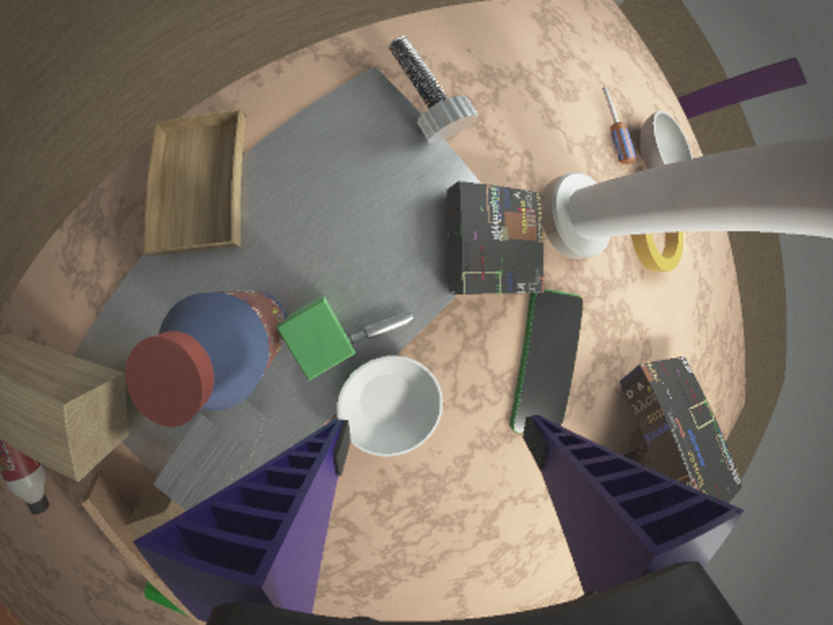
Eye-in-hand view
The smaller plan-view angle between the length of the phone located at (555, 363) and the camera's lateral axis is 83°.
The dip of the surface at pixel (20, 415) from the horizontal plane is 0°.
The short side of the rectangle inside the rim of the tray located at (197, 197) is 0.073 meters.
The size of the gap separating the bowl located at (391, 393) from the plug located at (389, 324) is 0.017 meters.
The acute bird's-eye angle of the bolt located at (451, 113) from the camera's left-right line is 60°.
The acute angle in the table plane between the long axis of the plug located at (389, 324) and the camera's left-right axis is 20°.
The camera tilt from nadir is 17°.
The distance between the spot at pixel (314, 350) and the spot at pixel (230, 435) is 0.089 meters.
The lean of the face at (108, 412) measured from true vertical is 0°.
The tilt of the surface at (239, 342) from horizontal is 66°.
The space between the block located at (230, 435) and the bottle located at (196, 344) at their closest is 0.027 meters.
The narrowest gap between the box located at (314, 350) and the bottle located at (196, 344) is 0.004 meters.
